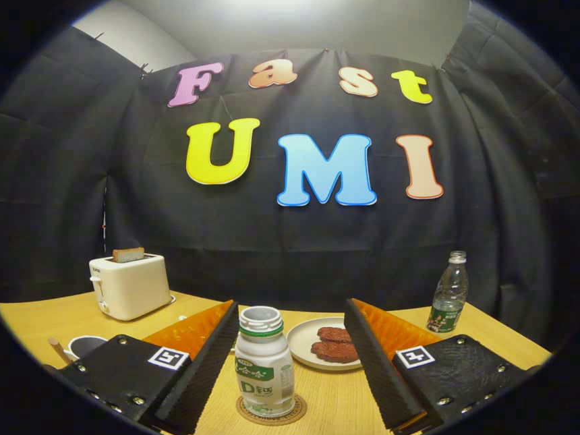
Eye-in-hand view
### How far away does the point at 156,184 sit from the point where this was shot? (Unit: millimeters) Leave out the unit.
861

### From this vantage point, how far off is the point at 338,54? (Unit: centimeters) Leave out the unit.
78.5

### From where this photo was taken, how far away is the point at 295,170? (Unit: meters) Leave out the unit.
0.757

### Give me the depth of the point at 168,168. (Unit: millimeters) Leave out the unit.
858

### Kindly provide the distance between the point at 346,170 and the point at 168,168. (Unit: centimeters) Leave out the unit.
75.0

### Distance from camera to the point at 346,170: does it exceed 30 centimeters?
Yes

